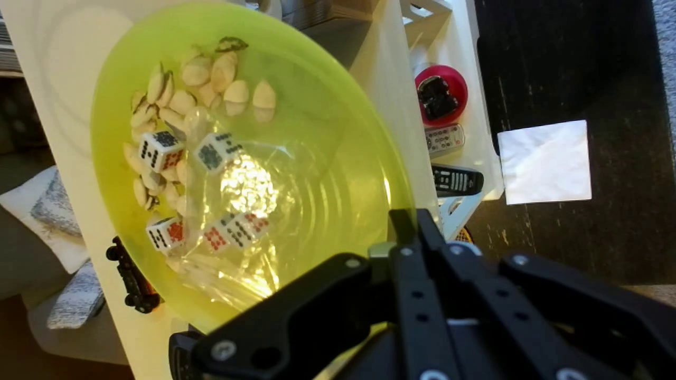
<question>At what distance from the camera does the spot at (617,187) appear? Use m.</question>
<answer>0.772 m</answer>
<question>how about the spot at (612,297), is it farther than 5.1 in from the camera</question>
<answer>no</answer>
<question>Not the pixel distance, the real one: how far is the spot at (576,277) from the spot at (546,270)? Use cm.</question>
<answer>0.8 cm</answer>
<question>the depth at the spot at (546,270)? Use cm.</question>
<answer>11.5 cm</answer>
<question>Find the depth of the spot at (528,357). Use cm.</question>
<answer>7.4 cm</answer>
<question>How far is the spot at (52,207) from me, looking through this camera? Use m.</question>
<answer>1.595 m</answer>
